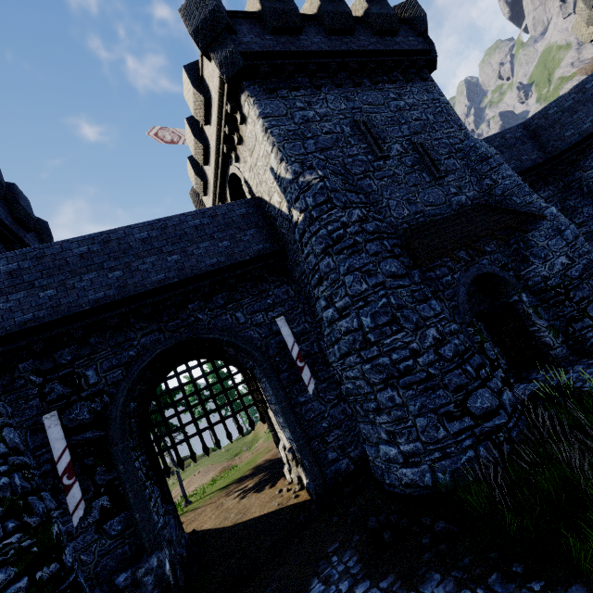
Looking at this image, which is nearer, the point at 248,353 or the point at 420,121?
the point at 248,353

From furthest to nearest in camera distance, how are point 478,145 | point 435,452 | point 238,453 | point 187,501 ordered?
point 238,453, point 187,501, point 478,145, point 435,452

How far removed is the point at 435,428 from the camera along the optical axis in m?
7.35

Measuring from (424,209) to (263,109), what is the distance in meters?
6.79

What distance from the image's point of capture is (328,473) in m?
10.1

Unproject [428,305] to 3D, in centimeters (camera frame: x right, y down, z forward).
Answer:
(377, 25, 846)

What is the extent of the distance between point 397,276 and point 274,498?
1022 cm

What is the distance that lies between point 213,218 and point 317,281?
5.03 metres

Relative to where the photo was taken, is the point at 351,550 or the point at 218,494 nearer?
the point at 351,550

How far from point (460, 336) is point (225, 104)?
11542mm

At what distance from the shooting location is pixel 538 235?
1132 cm

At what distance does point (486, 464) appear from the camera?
6.93 metres

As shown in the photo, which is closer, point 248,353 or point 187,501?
point 248,353

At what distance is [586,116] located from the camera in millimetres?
15070

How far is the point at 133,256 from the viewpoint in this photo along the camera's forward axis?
10.1 meters

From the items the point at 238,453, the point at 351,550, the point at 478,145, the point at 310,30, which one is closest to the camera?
the point at 351,550

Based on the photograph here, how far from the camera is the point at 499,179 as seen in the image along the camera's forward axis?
12.3 m

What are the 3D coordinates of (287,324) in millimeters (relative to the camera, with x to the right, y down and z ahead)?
(-340, 1092, 11453)

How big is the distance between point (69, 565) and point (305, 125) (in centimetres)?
1333

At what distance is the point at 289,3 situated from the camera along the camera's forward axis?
11.0m

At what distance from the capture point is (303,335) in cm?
1149

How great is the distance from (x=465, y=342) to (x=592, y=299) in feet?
20.6

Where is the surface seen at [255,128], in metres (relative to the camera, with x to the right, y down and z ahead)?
(-1.49, -6.06, 10.68)
